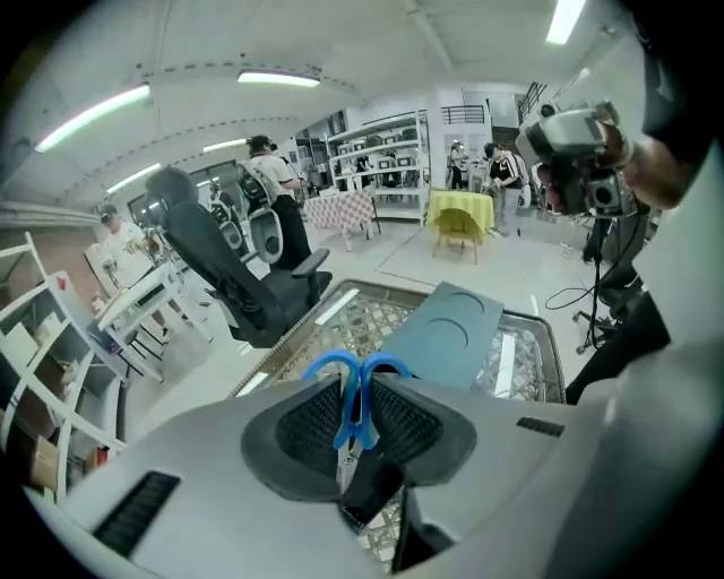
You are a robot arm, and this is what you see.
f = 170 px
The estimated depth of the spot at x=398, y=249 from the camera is 2227 millimetres.
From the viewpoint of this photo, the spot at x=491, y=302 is 303 millimetres away.
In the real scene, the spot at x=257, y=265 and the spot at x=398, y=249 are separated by 2337 millimetres, point to point.
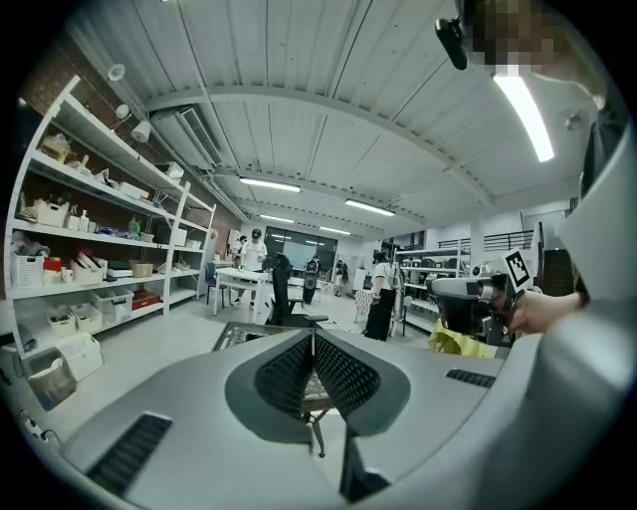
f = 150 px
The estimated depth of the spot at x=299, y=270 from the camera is 5223 millimetres.
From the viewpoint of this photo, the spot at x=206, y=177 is 2592 millimetres away.
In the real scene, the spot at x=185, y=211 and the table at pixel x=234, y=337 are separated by 3122 millimetres, point to point.
